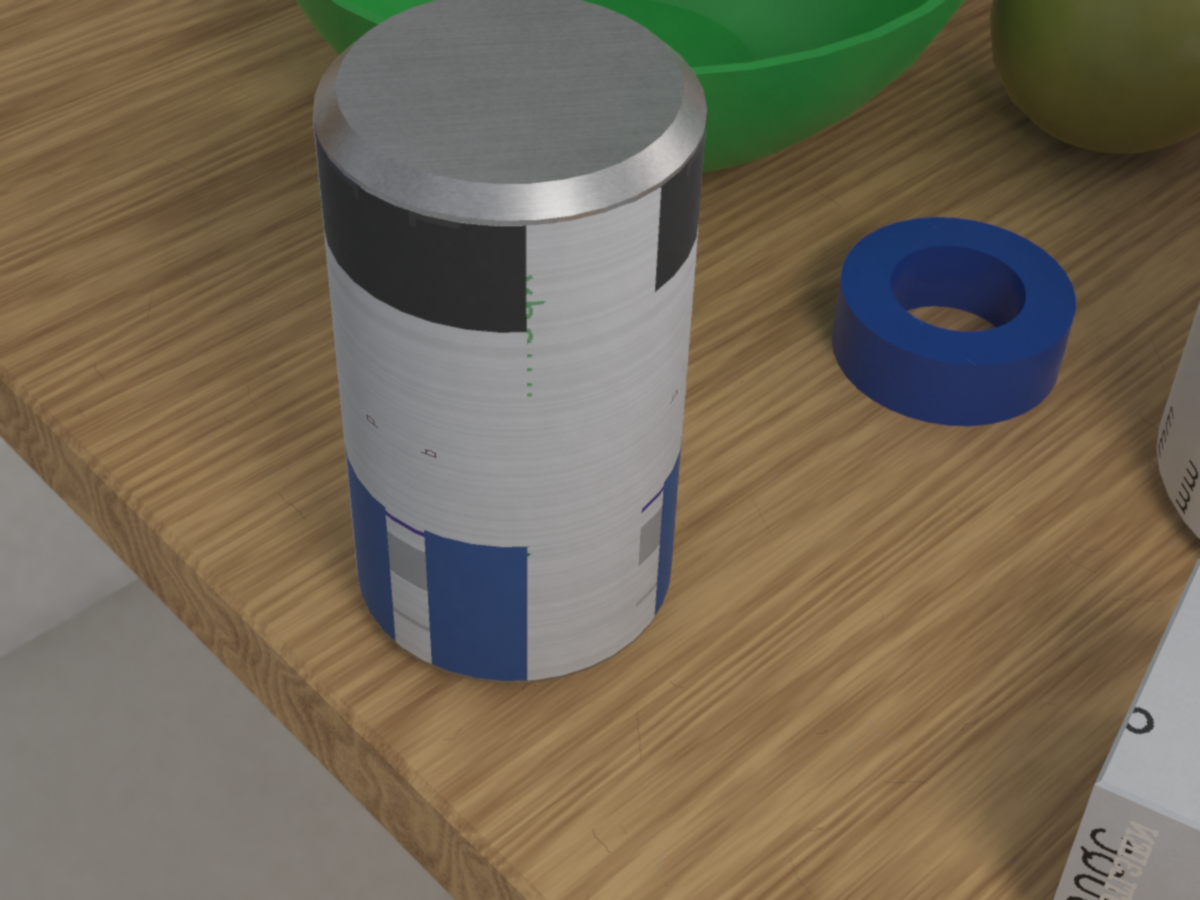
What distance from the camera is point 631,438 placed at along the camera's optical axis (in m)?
0.331

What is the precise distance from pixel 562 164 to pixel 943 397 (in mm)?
161

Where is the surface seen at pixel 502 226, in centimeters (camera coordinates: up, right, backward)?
(3.5, -1.5, -28.8)

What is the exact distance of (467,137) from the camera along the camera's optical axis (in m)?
0.296

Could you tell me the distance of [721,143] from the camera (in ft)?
1.454

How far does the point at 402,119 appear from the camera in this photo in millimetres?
299

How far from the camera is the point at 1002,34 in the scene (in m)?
0.491

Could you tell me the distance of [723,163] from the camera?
462 mm

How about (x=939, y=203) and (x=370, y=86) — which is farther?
(x=939, y=203)

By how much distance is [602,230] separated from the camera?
0.293 meters

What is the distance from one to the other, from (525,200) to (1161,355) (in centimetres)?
22.0

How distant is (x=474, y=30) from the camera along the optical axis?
1.047 feet

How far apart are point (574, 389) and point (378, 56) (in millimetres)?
65

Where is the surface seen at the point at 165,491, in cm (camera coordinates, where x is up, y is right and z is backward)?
(-0.9, -9.6, -40.8)

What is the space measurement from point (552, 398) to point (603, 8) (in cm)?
7.0

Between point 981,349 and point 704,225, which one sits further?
point 704,225

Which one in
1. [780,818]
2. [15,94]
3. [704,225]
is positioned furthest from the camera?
[15,94]
